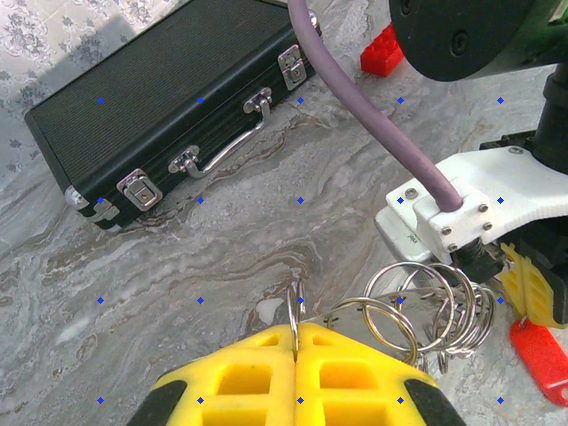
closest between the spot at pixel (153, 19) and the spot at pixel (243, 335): The spot at pixel (243, 335)
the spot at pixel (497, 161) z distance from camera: 15.0 cm
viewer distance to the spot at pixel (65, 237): 36.6 cm
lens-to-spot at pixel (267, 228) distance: 30.5 cm
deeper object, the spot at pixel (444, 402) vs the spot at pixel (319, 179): The spot at pixel (319, 179)
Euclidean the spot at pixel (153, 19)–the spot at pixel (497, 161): 62.7 cm
